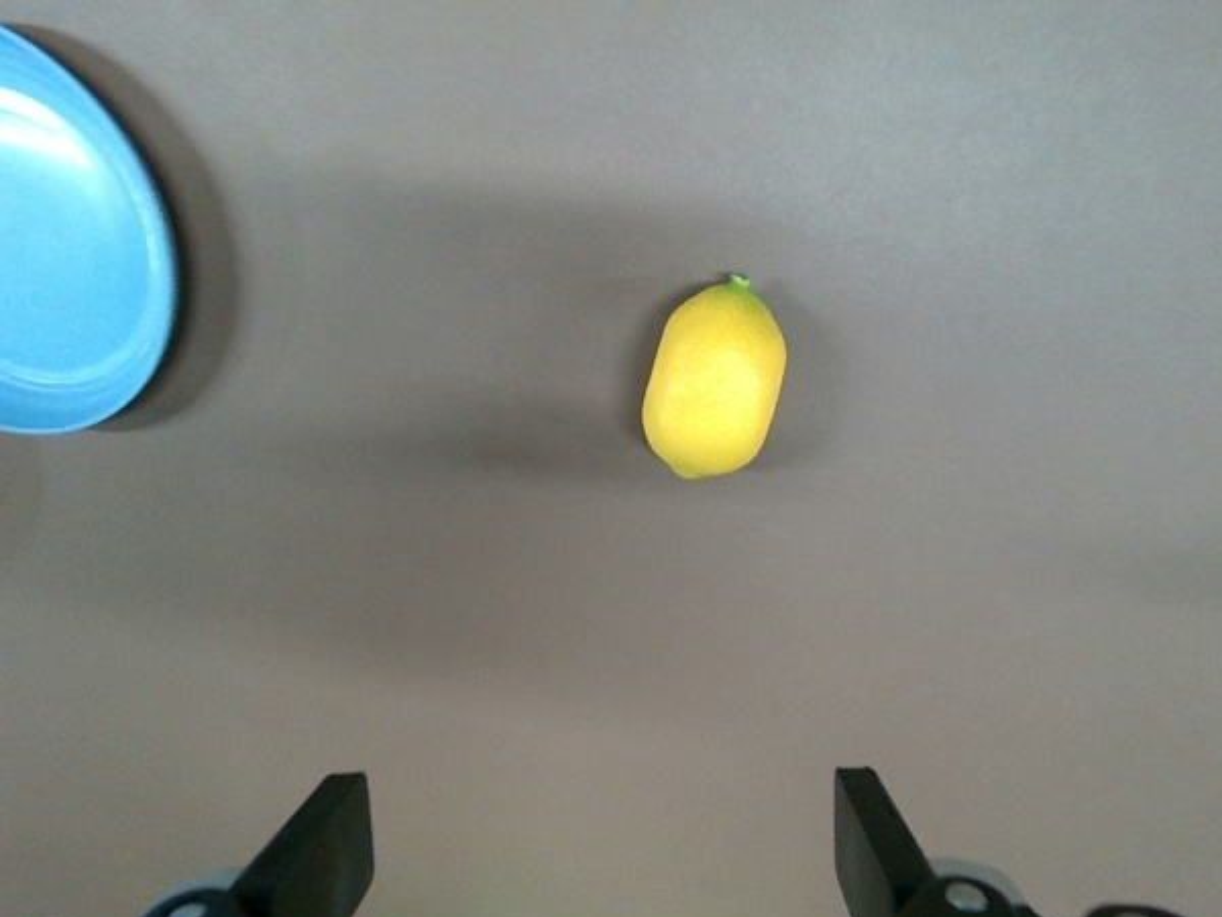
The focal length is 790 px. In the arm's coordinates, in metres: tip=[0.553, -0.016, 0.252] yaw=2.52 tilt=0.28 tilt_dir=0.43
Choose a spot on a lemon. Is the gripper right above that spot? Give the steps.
Lemon: pixel (715, 382)
Spot straight below the gripper: (692, 465)
Error right in the image ~ 0.010 m
Error up in the image ~ 0.039 m
Image right, in the arm's axes = (cos(yaw), sin(yaw)) = (cos(2.52), sin(2.52)) = (-0.813, 0.582)
Image up, in the arm's axes = (-sin(yaw), cos(yaw)) = (-0.582, -0.813)
Move = error right * image right + error up * image up = 0.010 * (-0.813, 0.582) + 0.039 * (-0.582, -0.813) = (-0.031, -0.026) m
New position = tip + move = (0.553, -0.016) + (-0.031, -0.026) = (0.522, -0.042) m
Distance to move = sqrt((-0.031)**2 + (-0.026)**2) = 0.040 m
Lined up (within 0.02 m)? 0.040 >= 0.02, so no
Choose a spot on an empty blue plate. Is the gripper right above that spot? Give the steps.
Empty blue plate: pixel (72, 265)
Spot straight below the gripper: (692, 465)
Error right in the image ~ -0.321 m
Error up in the image ~ 0.084 m
Image right, in the arm's axes = (cos(yaw), sin(yaw)) = (cos(2.52), sin(2.52)) = (-0.813, 0.582)
Image up, in the arm's axes = (-sin(yaw), cos(yaw)) = (-0.582, -0.813)
Move = error right * image right + error up * image up = -0.321 * (-0.813, 0.582) + 0.084 * (-0.582, -0.813) = (0.212, -0.255) m
New position = tip + move = (0.553, -0.016) + (0.212, -0.255) = (0.765, -0.271) m
Distance to move = sqrt(0.212**2 + (-0.255)**2) = 0.332 m
Lined up (within 0.02 m)? 0.332 >= 0.02, so no
